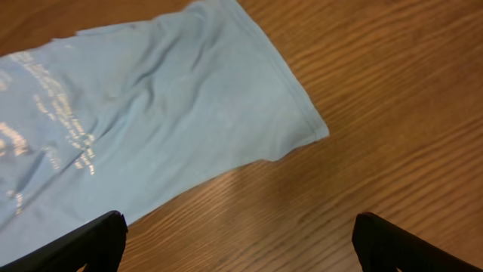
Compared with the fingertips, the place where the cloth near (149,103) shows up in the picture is higher.
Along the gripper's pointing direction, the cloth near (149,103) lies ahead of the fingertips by 21.3cm.
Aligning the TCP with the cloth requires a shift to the left.
